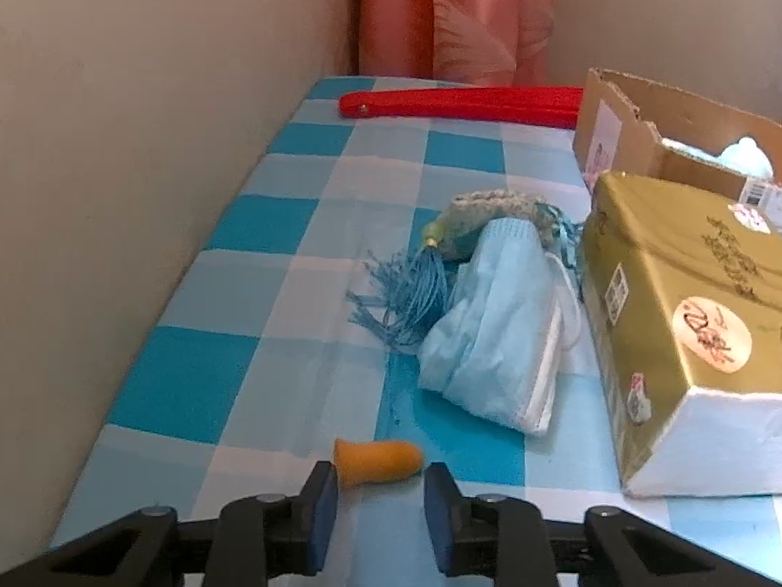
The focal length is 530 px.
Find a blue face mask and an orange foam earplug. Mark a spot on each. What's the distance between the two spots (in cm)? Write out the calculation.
Blue face mask: pixel (499, 343), depth ≈ 18.2 cm
Orange foam earplug: pixel (377, 460), depth ≈ 16.6 cm
Difference in the image plane ≈ 5.7 cm
Depth difference = 18.2 − 16.6 = 1.6 cm
Total distance = √(difference in the image plane² + depth difference²) = √(5.7² + 1.6²) = 5.9 cm
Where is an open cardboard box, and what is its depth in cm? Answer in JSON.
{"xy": [731, 188], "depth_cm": 21.7}
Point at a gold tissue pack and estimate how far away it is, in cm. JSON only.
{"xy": [710, 329], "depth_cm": 14.2}
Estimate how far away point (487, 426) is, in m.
0.191
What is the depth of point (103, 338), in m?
0.187
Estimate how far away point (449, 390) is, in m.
0.185
